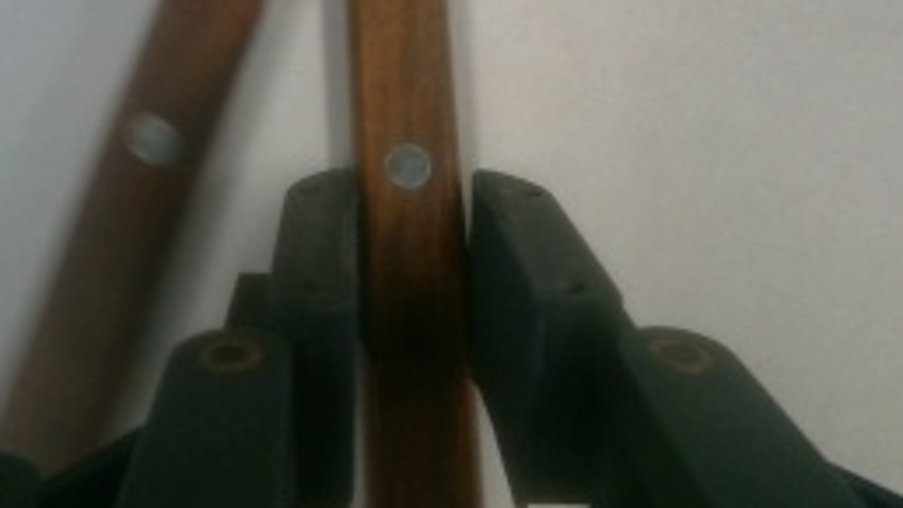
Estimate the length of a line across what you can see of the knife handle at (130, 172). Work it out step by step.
Real size ≈ 1.4 cm
Opposite edges: (99, 161), (188, 194)
Apparent size = √((188 − 99)² + (194 − 161)²) = 95 px
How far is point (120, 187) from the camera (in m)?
0.11
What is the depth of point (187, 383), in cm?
6.3
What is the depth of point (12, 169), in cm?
10.9
